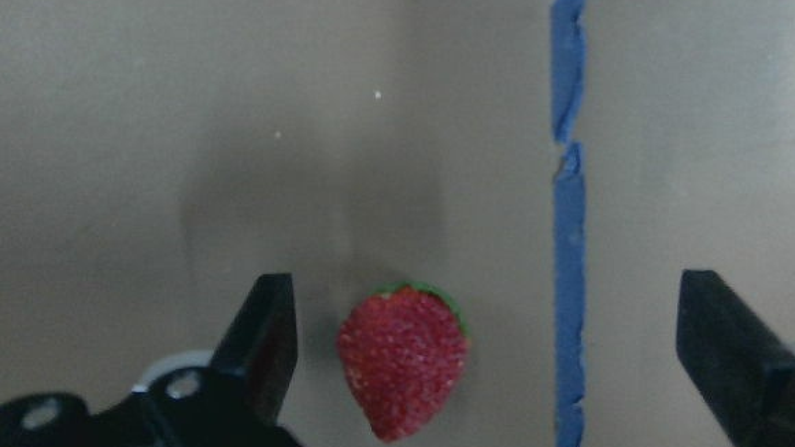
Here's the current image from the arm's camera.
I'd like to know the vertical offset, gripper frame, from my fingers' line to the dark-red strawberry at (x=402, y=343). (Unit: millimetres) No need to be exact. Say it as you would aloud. down by ten millimetres
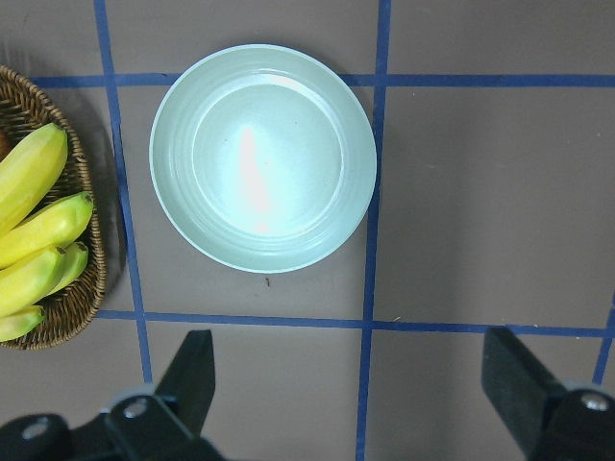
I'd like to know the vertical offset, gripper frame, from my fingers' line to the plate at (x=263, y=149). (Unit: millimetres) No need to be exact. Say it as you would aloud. up by fifty-eight millimetres
